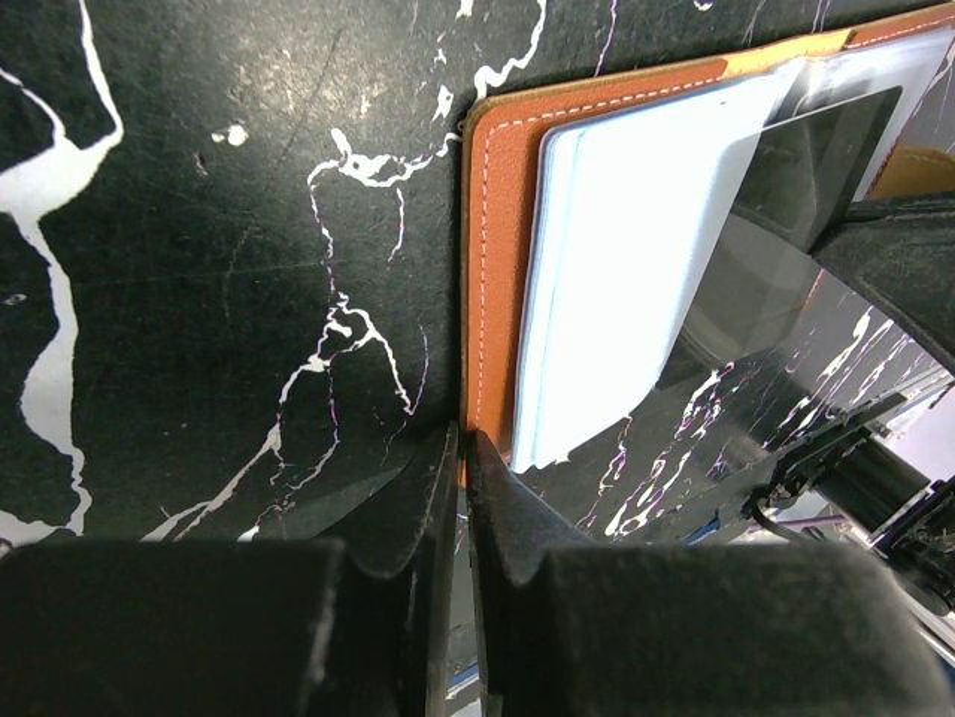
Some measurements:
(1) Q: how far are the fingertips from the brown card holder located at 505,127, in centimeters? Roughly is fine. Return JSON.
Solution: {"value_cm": 8}
